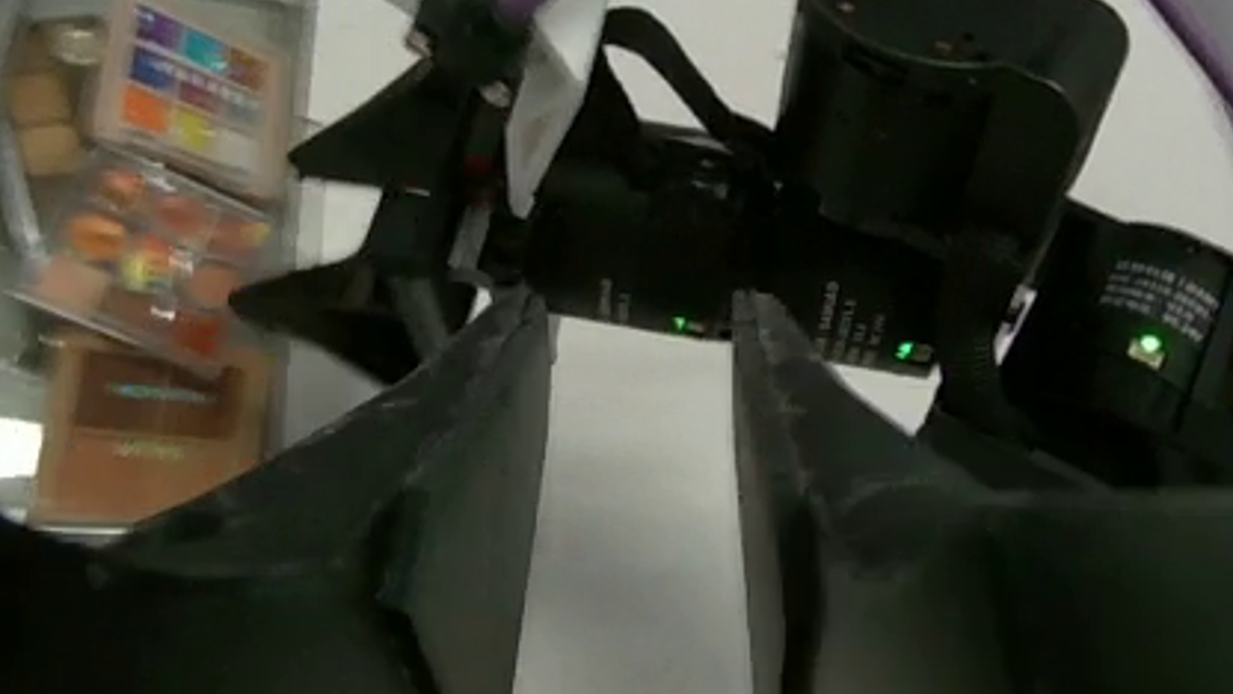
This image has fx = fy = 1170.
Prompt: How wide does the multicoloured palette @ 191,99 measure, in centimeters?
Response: 7.0 cm

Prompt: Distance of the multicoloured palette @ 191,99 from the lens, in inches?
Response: 17.3 in

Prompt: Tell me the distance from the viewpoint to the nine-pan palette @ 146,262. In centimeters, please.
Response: 40.2 cm

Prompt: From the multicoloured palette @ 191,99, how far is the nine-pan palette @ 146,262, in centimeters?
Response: 7.0 cm

